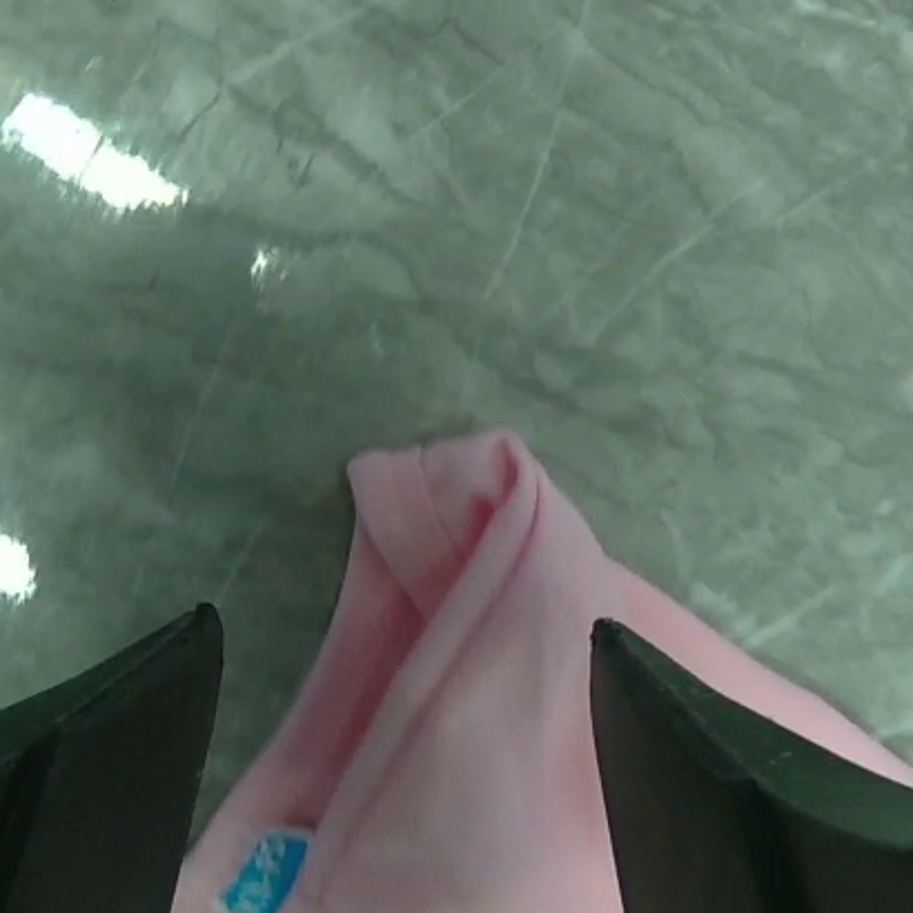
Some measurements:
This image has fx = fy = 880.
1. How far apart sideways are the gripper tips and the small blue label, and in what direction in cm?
Probably 3.1 centimeters to the left.
